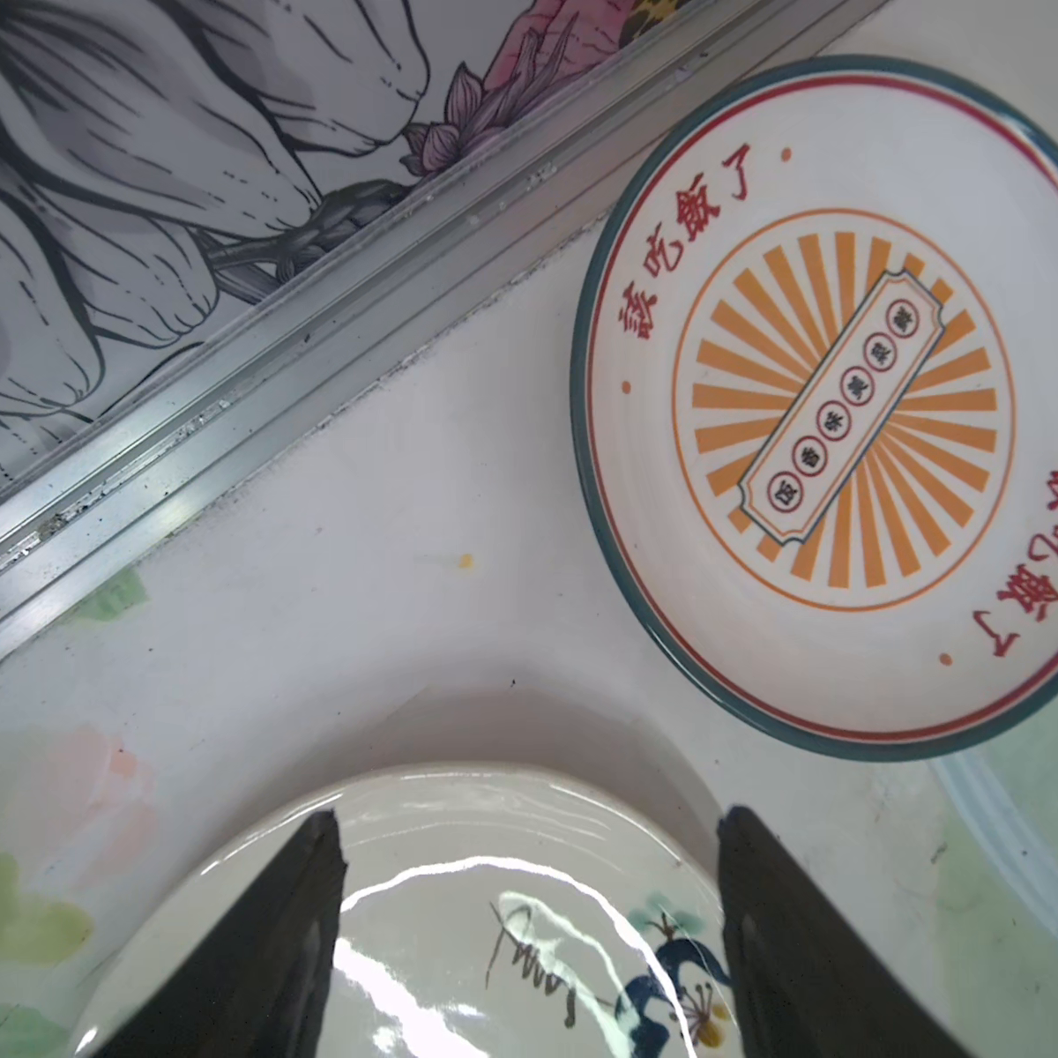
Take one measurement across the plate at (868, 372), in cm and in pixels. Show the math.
Real size: about 19.9 cm
Edge pixels: (869, 57), (869, 756)
Size in pixels = 756 - 57 = 699 px
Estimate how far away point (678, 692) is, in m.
0.192
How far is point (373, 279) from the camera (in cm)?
18.7
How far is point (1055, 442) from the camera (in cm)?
20.4
